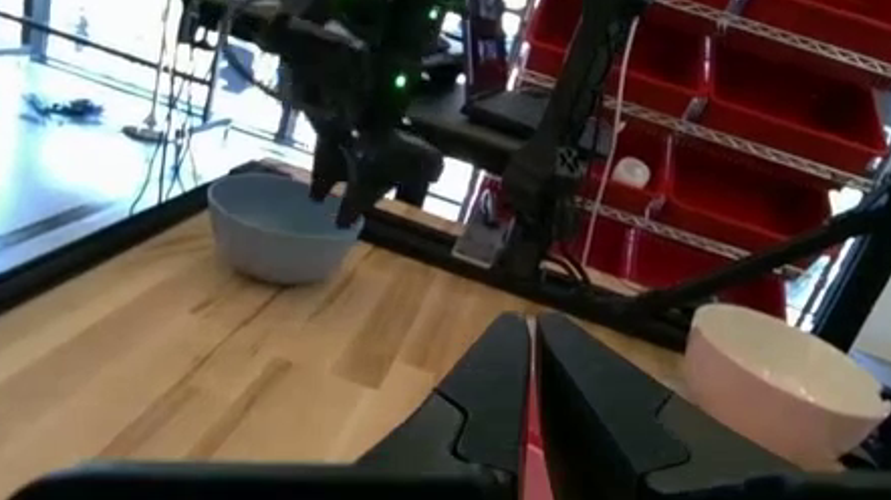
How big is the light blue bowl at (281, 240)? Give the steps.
Actual size ~ 12.7 cm
Edges: (211, 207), (345, 252)
Apparent size = sqrt((345 - 211)**2 + (252 - 207)**2) = 141 px
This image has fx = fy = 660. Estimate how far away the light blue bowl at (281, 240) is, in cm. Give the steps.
Depth = focal length * actual size / apparent size = 660 * 12.7 / 141 = 59.4 cm
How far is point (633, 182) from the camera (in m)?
2.167
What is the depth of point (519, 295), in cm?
79.0
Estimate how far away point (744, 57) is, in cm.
218.1
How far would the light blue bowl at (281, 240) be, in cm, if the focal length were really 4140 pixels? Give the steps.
Depth = focal length * actual size / apparent size = 4140 * 12.7 / 141 = 372.9 cm
